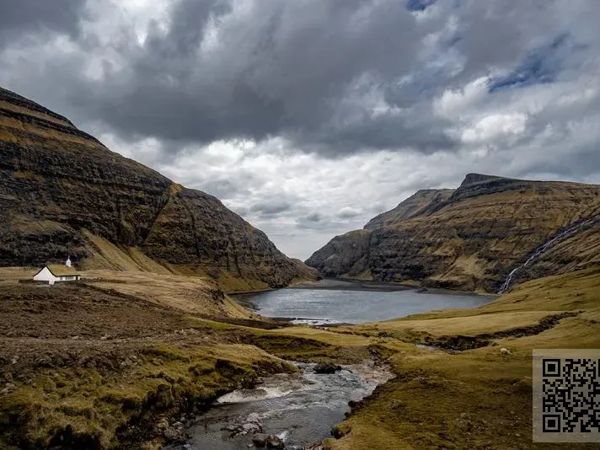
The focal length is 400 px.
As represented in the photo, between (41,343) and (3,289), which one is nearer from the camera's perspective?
(41,343)

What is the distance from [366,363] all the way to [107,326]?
1296 inches

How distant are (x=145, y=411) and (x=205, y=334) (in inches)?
959

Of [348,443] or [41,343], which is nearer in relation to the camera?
[348,443]

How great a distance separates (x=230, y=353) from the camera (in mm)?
46199

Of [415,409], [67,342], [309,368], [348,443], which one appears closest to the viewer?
[348,443]

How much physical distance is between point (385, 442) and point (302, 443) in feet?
19.8

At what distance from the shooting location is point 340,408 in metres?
35.1

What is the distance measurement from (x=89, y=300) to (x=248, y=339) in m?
25.7

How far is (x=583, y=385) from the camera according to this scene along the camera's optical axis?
28732mm

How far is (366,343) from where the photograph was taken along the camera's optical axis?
204 feet

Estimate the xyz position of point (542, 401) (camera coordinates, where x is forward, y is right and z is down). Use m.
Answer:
(28.52, 17.13, 12.52)

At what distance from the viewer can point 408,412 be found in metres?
29.9

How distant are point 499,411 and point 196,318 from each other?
49420mm

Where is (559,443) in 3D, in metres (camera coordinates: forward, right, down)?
(22.45, 14.47, 12.20)

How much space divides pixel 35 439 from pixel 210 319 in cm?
4711

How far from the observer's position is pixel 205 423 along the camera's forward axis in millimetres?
30751

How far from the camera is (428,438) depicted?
24543mm

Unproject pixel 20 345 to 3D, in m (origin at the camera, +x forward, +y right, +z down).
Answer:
(31.33, -21.99, 9.47)

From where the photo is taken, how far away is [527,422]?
84.0 ft

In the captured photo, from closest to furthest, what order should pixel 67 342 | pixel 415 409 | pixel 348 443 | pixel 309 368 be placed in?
pixel 348 443 → pixel 415 409 → pixel 67 342 → pixel 309 368

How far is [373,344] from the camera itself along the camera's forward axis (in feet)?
199

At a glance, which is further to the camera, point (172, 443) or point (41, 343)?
point (41, 343)
